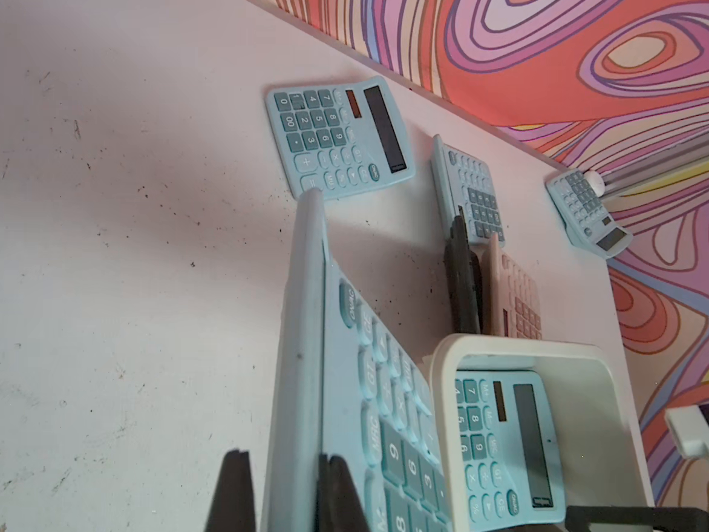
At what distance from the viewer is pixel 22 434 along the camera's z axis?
0.238 meters

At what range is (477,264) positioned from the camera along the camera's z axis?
0.513 meters

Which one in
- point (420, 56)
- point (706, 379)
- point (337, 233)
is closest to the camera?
point (337, 233)

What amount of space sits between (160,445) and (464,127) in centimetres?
54.0

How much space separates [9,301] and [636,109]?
82.2cm

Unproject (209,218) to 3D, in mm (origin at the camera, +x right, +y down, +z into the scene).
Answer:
(-128, -39, 343)

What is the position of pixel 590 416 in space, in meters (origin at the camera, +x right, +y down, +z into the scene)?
(0.197, 0.118, 0.371)

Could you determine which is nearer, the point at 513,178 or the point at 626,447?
the point at 626,447

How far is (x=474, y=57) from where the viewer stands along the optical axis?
1.859 feet

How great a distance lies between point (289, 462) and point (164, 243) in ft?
0.924

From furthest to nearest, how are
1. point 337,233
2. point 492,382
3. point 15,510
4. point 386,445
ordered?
point 337,233 → point 492,382 → point 15,510 → point 386,445

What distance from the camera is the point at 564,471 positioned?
14.98 inches

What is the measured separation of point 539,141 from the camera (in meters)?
0.730

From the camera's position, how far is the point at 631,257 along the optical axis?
2.596 feet

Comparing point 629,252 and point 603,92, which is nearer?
point 603,92

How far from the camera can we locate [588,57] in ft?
1.877

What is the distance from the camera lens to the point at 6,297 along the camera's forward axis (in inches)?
9.75

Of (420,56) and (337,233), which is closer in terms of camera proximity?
(337,233)

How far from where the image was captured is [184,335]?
309 millimetres

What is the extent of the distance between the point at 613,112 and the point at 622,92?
42 mm

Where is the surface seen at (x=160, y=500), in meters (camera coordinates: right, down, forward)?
(-0.136, 0.151, 0.275)

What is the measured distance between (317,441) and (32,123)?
0.332 meters

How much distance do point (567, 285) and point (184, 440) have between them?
58.4cm
